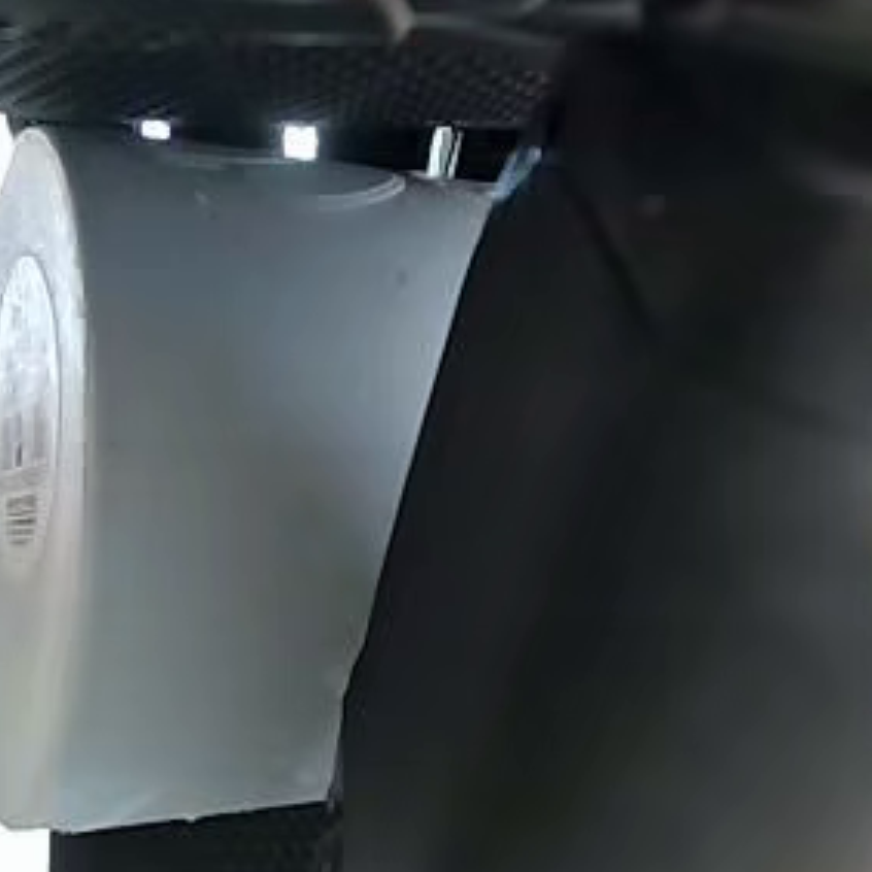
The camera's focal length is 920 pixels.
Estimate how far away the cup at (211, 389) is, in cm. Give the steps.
Physical size ≈ 5.5 cm
Opposite edges: (150, 821), (244, 157)
Size in pixels = √((244 - 150)² + (821 - 157)²) = 671 px
Depth = focal length · physical size / size in pixels = 920 · 5.5 / 671 = 7.5 cm
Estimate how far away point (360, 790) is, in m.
0.064
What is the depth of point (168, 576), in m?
0.071
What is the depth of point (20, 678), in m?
0.078
